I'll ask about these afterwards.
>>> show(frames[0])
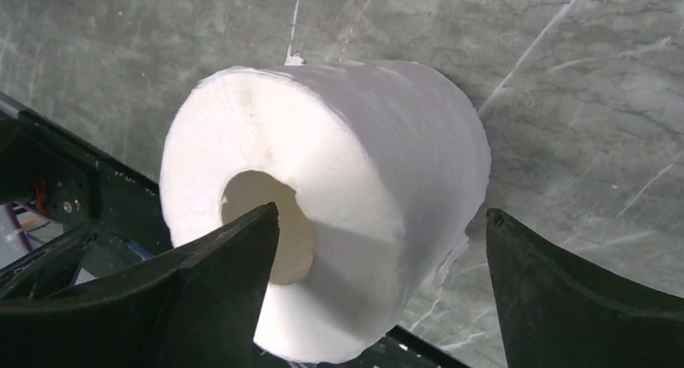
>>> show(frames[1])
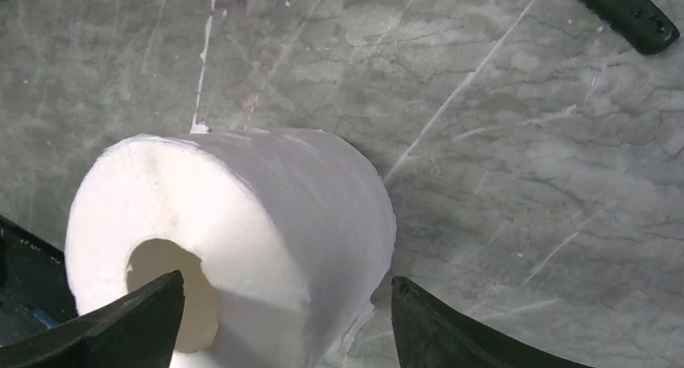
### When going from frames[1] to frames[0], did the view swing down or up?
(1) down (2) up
(1)

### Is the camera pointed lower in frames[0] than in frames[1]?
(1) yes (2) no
(1)

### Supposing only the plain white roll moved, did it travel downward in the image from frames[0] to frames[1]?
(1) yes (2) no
(1)

